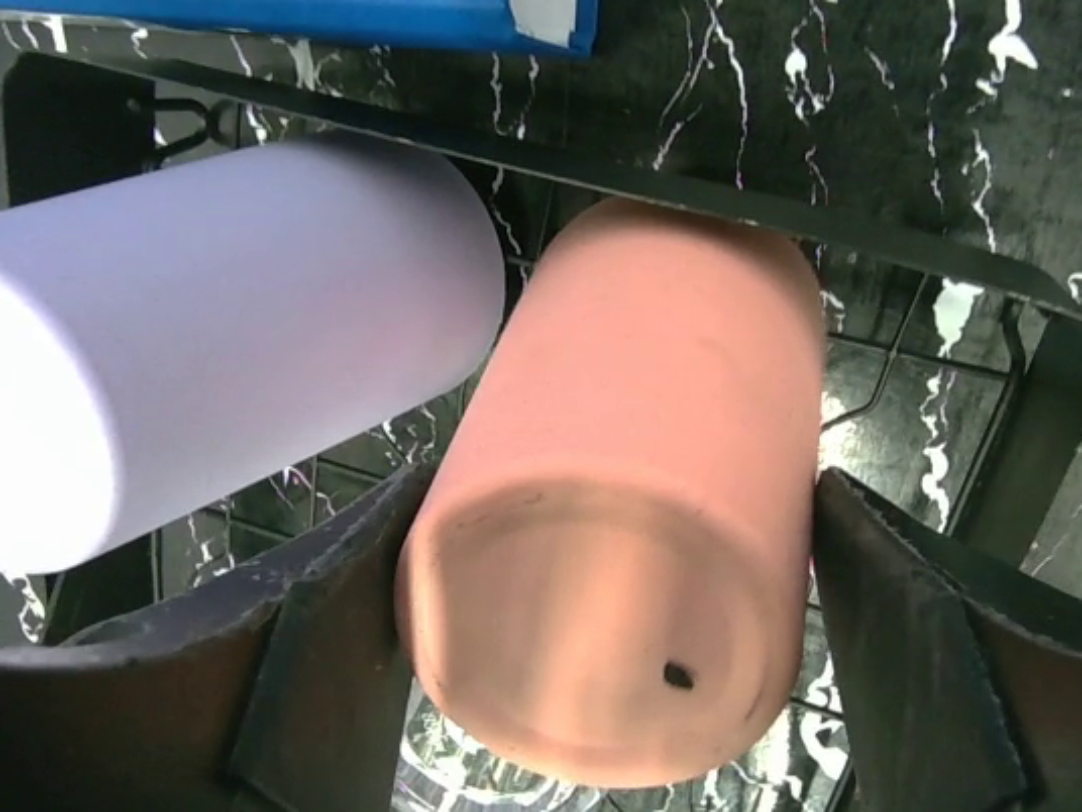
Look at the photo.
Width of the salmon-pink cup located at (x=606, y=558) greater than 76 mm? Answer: No.
